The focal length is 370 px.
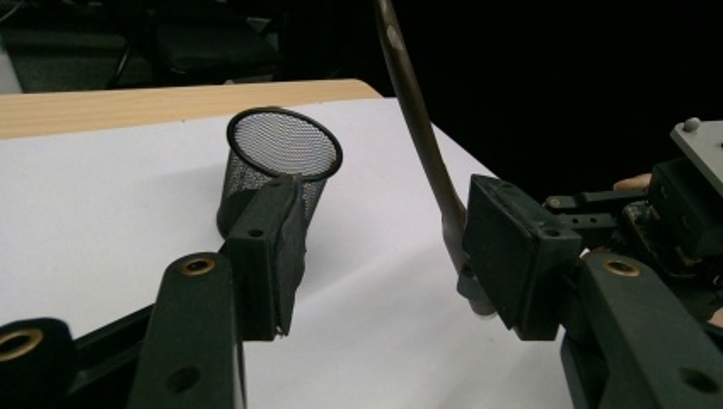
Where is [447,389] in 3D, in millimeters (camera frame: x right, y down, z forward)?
(69, 149, 296)

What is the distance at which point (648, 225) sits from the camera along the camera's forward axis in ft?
0.654

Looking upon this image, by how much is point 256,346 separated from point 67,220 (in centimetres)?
17.5

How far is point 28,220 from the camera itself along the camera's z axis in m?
0.269

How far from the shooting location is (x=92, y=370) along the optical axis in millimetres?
59

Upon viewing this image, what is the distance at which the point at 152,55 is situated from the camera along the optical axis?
913 mm

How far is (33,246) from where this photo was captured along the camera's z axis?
0.258 m

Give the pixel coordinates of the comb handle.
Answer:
[427,144]

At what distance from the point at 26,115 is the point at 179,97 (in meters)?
0.155

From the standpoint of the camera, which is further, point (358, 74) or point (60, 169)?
point (358, 74)

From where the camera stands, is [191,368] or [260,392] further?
[260,392]

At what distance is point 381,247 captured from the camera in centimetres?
38.4

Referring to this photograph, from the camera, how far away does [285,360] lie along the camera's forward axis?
26.6 centimetres

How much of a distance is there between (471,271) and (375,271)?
0.551ft

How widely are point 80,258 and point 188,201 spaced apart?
0.307 feet

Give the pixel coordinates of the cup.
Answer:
[277,171]

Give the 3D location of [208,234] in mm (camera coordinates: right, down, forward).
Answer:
(-132, 26, 319)

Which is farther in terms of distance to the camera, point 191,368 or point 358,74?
point 358,74

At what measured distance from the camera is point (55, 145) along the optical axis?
0.325 metres
